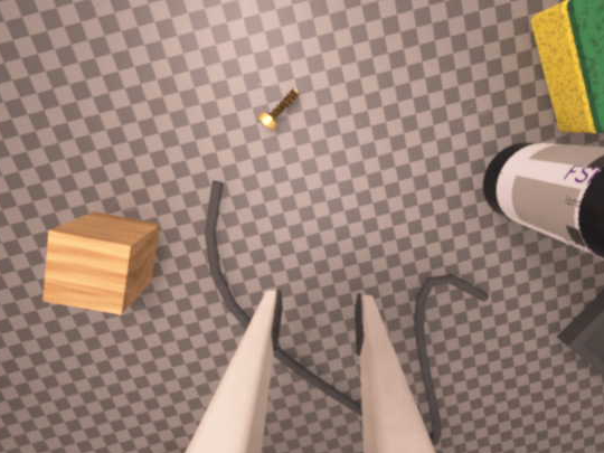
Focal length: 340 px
Where along the depth axis is the block located at column 100, row 262, counting from the camera?
a. 36.0cm
b. 74.3cm
c. 17.5cm
d. 8.5cm
c
Tell me how much more distant the bolt located at column 277, row 110 is than the spot at pixel column 563, row 229.
a. 1.8cm
b. 3.5cm
b
what is distance of the spot at pixel column 180, row 357 to the camera
a. 14.0cm
b. 8.3cm
c. 23.6cm
c
Compute the depth of the spot at pixel column 373, row 270 in camera coordinates.
a. 22.2cm
b. 41.9cm
a
how far past the spot at pixel column 207, row 32 is the spot at pixel column 463, row 327, depth-wise
a. 2.9cm
b. 5.7cm
c. 1.5cm
b
